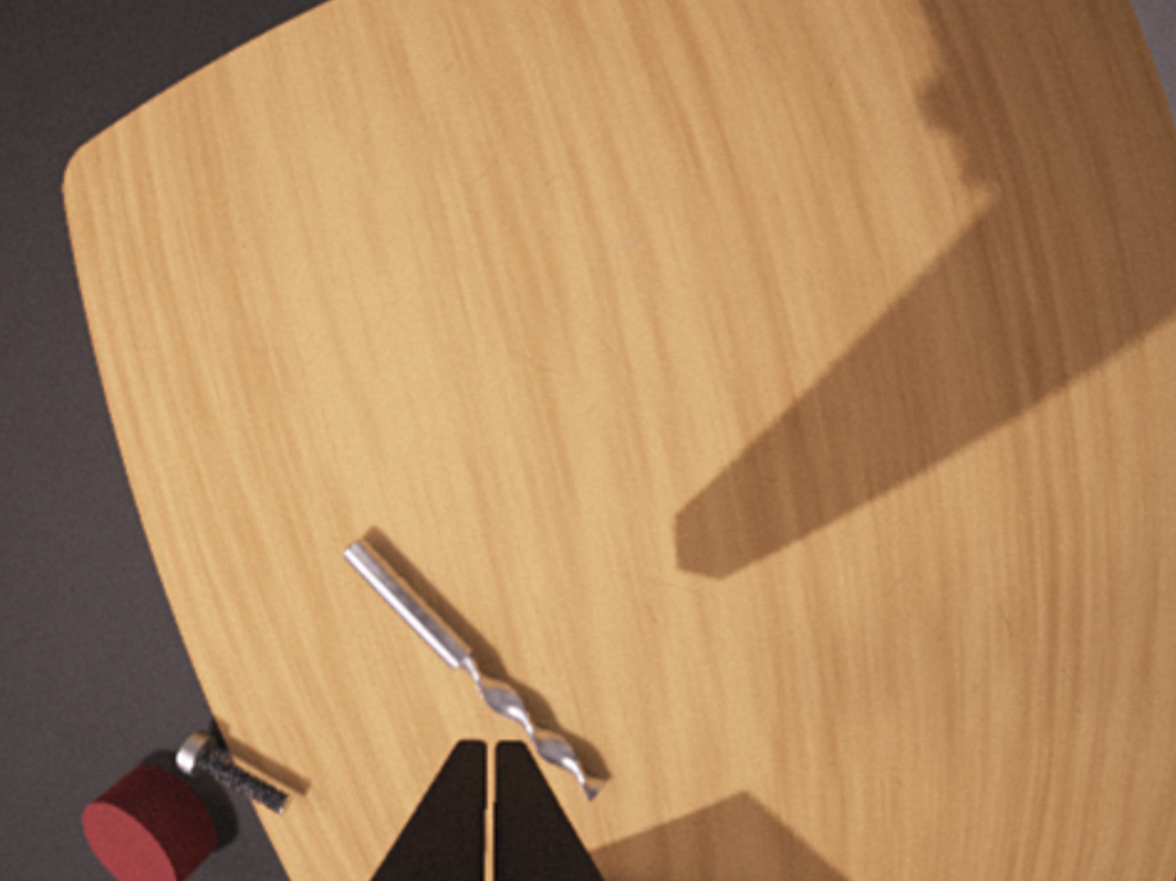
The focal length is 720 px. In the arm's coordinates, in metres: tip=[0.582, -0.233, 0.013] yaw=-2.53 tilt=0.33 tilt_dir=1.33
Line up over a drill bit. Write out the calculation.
Drill bit: pixel (464, 659)
Going straight down, the gripper lands at: (553, 641)
Gap right in the picture ≈ -0.021 m
Gap up in the picture ≈ -0.005 m
Picture right, in the arm's axes = (cos(yaw), sin(yaw)) = (cos(-2.53), sin(-2.53)) = (-0.819, -0.574)
Picture up, in the arm's axes = (-sin(yaw), cos(yaw)) = (0.574, -0.819)
Move = gap right × picture right + gap up × picture up = -0.021 × (-0.819, -0.574) + (-0.005) × (0.574, -0.819) = (0.014, 0.016) m
Goal = tip + move = (0.582, -0.233) + (0.014, 0.016) = (0.596, -0.217) m
Length of the move = √(0.014² + 0.016²) = 0.021 m
Lined up to begin with (within 0.02 m)? 0.021 ≥ 0.02, so no
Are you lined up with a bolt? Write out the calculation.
Bolt: pixel (231, 773)
Going straight down, the gripper lands at: (553, 641)
Gap right in the picture ≈ -0.097 m
Gap up in the picture ≈ -0.058 m
Picture right, in the arm's axes = (cos(yaw), sin(yaw)) = (cos(-2.53), sin(-2.53)) = (-0.819, -0.574)
Picture up, in the arm's axes = (-sin(yaw), cos(yaw)) = (0.574, -0.819)
Move = gap right × picture right + gap up × picture up = -0.097 × (-0.819, -0.574) + (-0.058) × (0.574, -0.819) = (0.046, 0.103) m
Goal = tip + move = (0.582, -0.233) + (0.046, 0.103) = (0.628, -0.130) m
Length of the move = √(0.046² + 0.103²) = 0.113 m
Lined up (within 0.02 m)? 0.113 ≥ 0.02, so no
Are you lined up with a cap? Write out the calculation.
Cap: pixel (149, 830)
Going straight down, the gripper lands at: (553, 641)
Gap right in the picture ≈ -0.126 m
Gap up in the picture ≈ -0.082 m
Picture right, in the arm's axes = (cos(yaw), sin(yaw)) = (cos(-2.53), sin(-2.53)) = (-0.819, -0.574)
Picture up, in the arm's axes = (-sin(yaw), cos(yaw)) = (0.574, -0.819)
Move = gap right × picture right + gap up × picture up = -0.126 × (-0.819, -0.574) + (-0.082) × (0.574, -0.819) = (0.056, 0.139) m
Goal = tip + move = (0.582, -0.233) + (0.056, 0.139) = (0.638, -0.094) m
Length of the move = √(0.056² + 0.139²) = 0.150 m
Lined up (within 0.02 m)? 0.150 ≥ 0.02, so no
